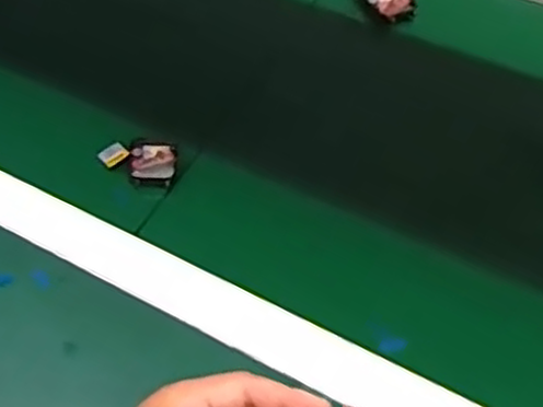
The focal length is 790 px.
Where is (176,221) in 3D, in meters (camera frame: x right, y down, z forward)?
(-0.069, 0.013, 0.573)

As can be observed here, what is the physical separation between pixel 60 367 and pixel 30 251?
0.088 metres

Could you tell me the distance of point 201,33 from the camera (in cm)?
122.3

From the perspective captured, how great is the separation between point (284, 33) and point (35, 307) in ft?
2.547

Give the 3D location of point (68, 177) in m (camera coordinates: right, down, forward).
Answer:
(-0.142, -0.018, 0.542)

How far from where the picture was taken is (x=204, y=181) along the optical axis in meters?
0.595

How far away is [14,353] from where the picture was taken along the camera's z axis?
0.481 meters

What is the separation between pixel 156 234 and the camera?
562mm

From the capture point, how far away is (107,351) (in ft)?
1.613

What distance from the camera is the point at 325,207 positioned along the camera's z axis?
63.6cm

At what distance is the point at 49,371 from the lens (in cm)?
48.0

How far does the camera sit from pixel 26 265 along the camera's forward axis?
0.518m

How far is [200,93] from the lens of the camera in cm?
127.8

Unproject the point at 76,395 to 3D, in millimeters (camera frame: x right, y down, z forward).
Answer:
(-120, 120, 474)

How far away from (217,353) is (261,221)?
0.471ft
